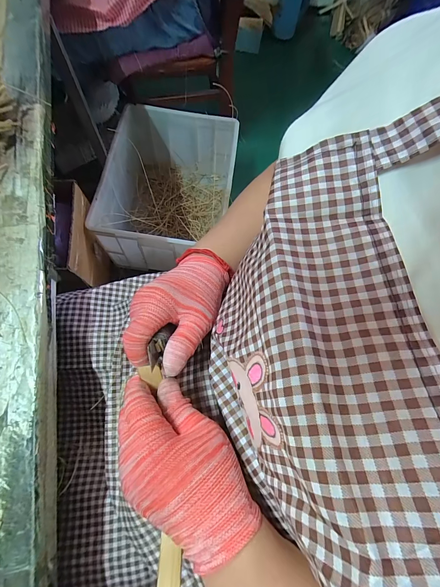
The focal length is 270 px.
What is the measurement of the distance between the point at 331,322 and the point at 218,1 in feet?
2.951

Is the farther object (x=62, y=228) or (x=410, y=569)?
(x=62, y=228)

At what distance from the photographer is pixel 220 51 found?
2.523ft

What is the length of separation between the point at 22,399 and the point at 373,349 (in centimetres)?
34.1

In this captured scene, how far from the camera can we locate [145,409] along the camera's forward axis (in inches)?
7.92

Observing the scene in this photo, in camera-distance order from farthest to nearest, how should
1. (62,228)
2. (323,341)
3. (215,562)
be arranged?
(62,228)
(215,562)
(323,341)

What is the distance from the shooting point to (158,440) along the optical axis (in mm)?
186

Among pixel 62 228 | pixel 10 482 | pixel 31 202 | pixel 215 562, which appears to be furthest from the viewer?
pixel 62 228

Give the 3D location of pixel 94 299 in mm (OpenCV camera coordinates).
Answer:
(-190, 8, 418)

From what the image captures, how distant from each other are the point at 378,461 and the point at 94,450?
390 mm

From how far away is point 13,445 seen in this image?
0.281m

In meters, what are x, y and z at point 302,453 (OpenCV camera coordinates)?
(0.036, 0.071, 0.122)

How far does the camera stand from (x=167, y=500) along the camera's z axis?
0.173 meters

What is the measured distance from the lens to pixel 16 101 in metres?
0.421

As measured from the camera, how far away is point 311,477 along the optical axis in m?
0.116

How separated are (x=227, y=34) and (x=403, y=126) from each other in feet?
2.880

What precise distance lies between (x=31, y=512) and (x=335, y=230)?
367 millimetres

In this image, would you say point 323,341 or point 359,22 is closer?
point 323,341

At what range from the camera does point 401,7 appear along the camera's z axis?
117.5cm

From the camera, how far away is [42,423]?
0.294 meters

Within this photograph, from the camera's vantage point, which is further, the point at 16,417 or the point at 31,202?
the point at 31,202

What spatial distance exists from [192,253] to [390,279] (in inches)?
7.95

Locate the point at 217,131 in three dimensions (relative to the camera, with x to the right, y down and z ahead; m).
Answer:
(-0.009, -0.534, 0.910)
